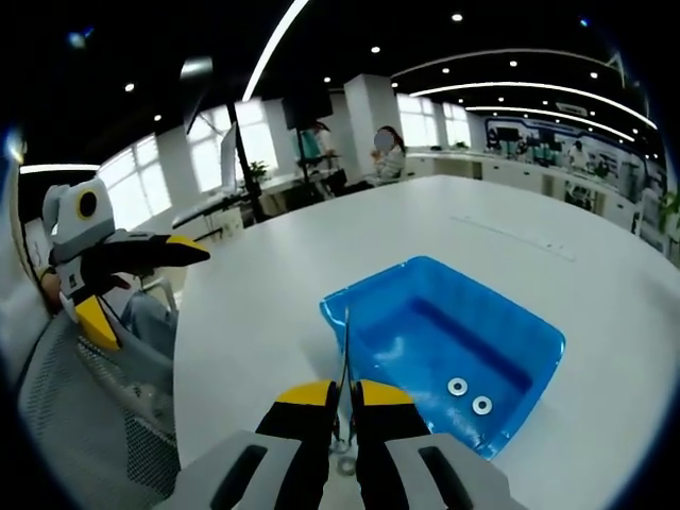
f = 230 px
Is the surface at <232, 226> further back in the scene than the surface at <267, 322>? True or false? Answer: True
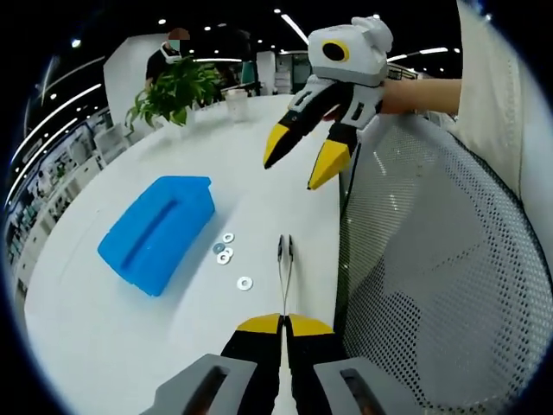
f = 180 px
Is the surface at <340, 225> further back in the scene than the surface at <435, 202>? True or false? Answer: True
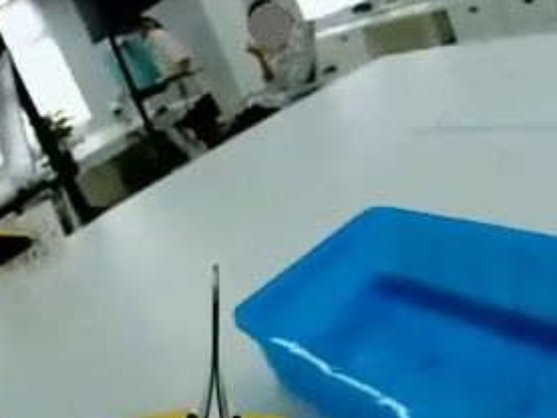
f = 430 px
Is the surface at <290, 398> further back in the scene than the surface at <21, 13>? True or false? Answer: False
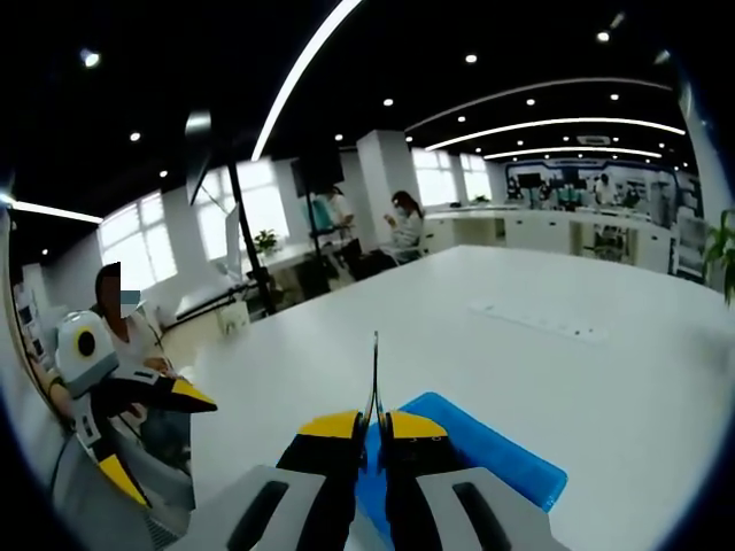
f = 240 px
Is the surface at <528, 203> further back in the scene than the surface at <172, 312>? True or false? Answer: True
